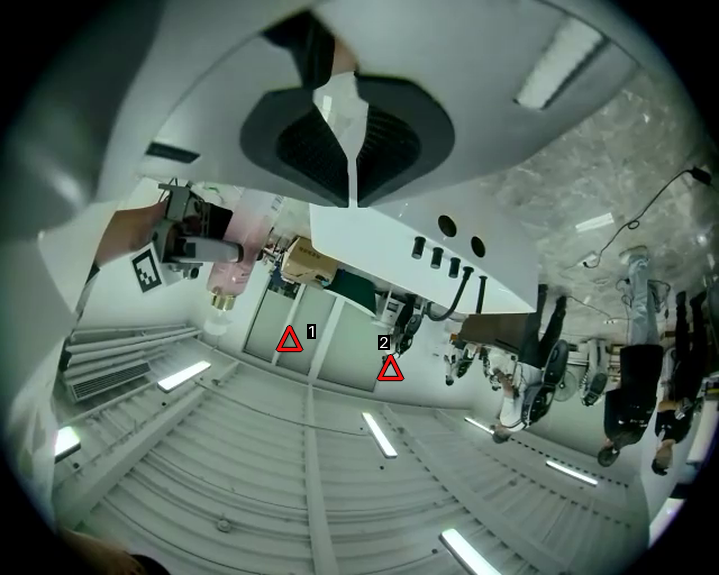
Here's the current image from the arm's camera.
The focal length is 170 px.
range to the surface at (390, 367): 4.26 meters
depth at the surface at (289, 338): 3.95 meters
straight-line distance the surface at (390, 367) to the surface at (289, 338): 2.72 meters
